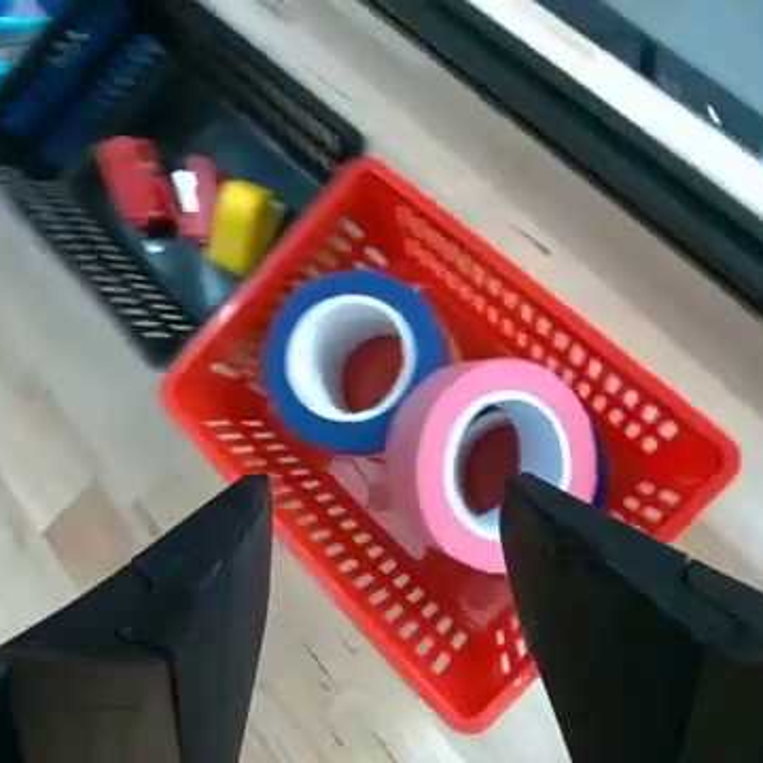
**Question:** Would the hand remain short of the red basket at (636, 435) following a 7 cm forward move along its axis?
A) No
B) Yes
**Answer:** B

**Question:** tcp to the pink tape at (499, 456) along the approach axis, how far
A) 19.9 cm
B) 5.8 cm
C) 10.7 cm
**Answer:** C

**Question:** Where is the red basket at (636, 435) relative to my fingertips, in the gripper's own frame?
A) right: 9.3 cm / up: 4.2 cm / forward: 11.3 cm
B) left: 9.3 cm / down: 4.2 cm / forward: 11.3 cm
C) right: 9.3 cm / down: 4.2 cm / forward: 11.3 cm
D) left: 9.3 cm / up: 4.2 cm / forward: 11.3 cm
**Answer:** C

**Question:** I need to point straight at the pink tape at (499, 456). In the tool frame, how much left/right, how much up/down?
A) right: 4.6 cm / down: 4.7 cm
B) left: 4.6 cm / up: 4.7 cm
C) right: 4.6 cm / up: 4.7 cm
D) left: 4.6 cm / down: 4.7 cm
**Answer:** A

